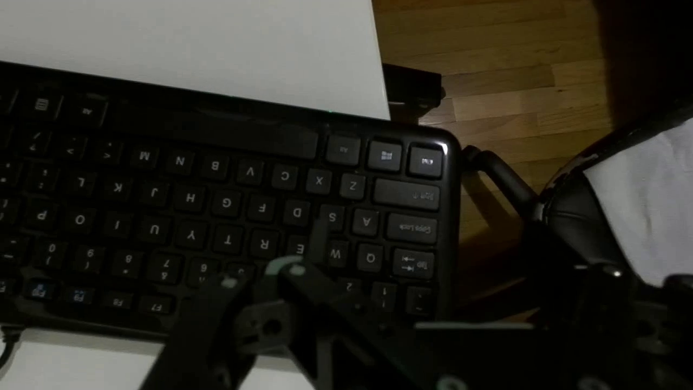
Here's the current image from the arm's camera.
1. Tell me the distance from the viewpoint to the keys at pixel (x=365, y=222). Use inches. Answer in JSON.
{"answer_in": 8.7}
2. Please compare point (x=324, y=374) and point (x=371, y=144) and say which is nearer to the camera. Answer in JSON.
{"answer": "point (x=324, y=374)"}
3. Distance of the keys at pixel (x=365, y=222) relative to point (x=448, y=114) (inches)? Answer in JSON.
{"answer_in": 34.8}
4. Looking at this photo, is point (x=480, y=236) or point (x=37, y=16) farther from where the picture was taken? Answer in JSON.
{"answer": "point (x=480, y=236)"}
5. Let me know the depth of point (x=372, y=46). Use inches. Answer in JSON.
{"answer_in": 10.0}
